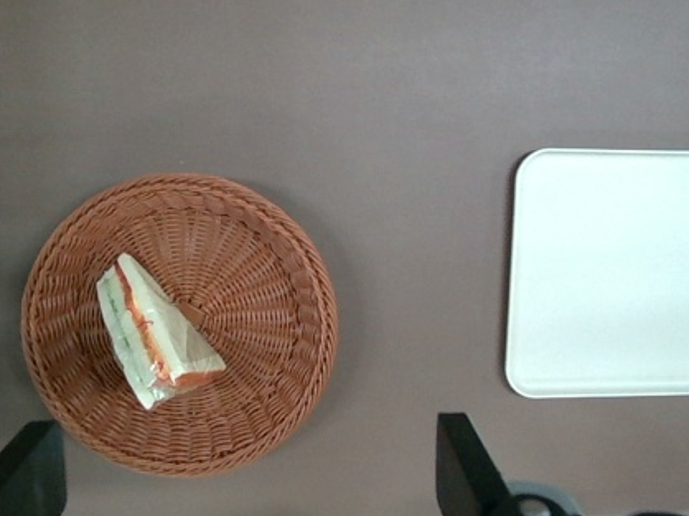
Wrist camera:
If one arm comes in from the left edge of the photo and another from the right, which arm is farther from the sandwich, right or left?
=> right
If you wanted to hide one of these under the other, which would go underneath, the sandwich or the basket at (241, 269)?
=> the sandwich
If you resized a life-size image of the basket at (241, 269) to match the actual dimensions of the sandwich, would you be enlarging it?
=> no
